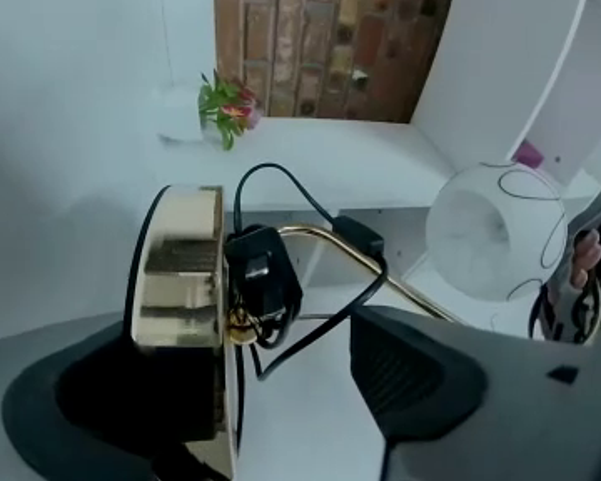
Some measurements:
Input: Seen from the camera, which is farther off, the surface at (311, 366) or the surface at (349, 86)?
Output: The surface at (311, 366).
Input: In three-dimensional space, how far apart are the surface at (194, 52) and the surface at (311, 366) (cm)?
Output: 70.8 centimetres.
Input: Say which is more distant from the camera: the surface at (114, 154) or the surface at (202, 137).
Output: The surface at (202, 137).
